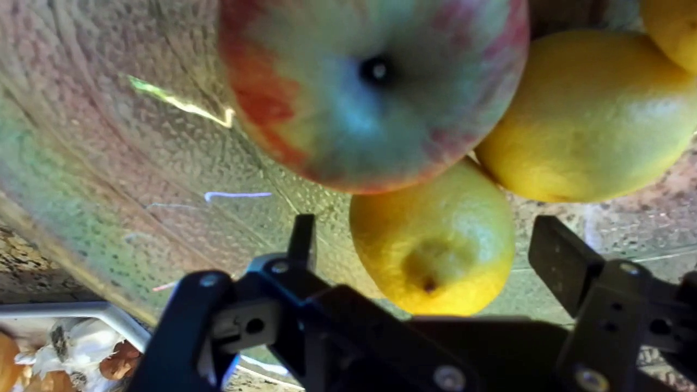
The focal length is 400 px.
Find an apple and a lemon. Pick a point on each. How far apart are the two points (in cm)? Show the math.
Apple: at (373, 80), depth ~ 9.8 cm
Lemon: at (432, 229), depth ~ 12.9 cm
Offset in the image plane ~ 4.4 cm
Depth offset = 12.9 - 9.8 = 3.1 cm
Straight-line distance = sqrt(offset in the image plane**2 + depth offset**2) = sqrt(4.4**2 + 3.1**2) = 5.4 cm
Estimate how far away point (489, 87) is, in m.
0.099
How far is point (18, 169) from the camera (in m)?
0.106
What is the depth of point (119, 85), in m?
0.121
